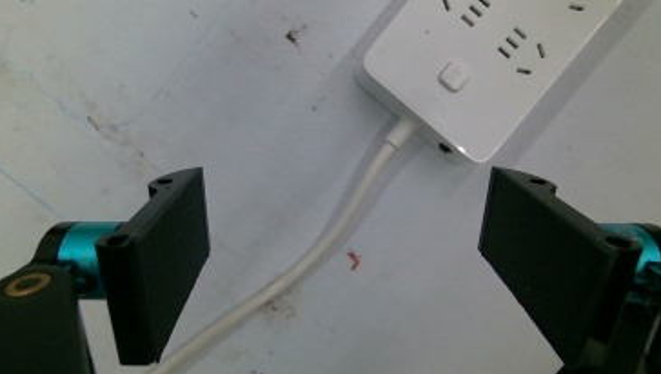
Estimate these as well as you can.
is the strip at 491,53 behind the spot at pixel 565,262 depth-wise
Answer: Yes
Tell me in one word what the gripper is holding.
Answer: Nothing
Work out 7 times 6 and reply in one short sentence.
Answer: Seven times six is 42.
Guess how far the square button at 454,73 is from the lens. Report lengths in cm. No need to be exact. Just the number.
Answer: 21
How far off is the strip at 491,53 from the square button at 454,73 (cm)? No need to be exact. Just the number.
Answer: 2
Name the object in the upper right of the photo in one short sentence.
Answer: It is a white power strip.
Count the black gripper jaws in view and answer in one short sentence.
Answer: There are two black gripper jaws.
